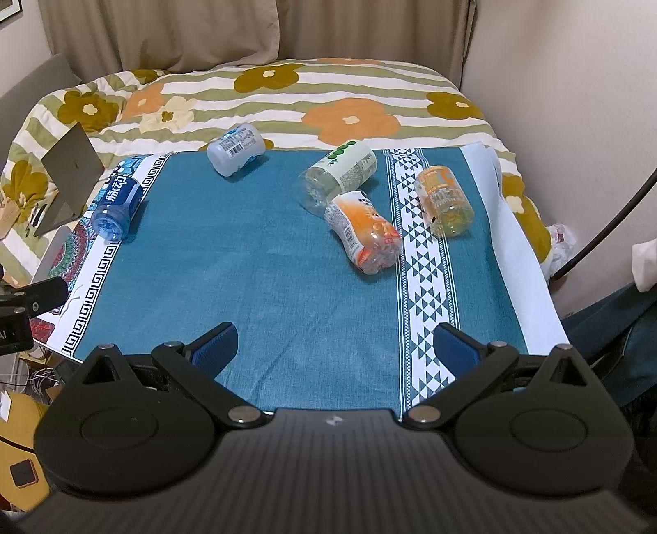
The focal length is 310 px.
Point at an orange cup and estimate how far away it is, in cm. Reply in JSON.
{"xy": [366, 231], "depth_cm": 31.4}
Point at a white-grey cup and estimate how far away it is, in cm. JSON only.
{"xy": [235, 148], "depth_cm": 41.3}
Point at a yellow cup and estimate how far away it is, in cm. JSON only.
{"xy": [444, 201], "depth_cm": 34.4}
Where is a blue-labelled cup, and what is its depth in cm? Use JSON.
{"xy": [116, 201], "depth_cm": 35.5}
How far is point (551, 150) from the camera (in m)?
0.694
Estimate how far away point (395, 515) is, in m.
0.032
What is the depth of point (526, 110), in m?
0.766
